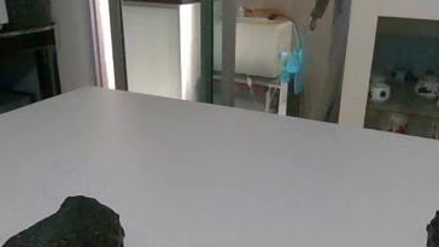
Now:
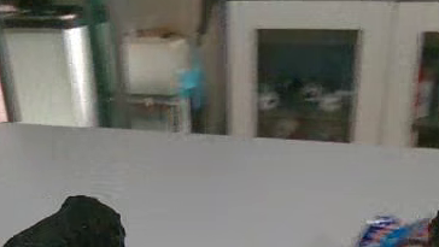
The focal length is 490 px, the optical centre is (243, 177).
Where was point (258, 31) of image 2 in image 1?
[378, 19]
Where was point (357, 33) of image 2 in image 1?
out of view
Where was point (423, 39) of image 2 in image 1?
out of view
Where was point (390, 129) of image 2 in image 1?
out of view
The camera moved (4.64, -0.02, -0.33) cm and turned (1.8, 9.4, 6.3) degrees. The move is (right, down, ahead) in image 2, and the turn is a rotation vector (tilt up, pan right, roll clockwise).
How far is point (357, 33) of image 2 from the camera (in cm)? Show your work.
Same point in image 1: out of view, so can't triangulate
Depth: about 102.1 cm
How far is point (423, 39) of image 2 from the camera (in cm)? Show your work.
Same point in image 1: out of view, so can't triangulate
Depth: about 99.7 cm
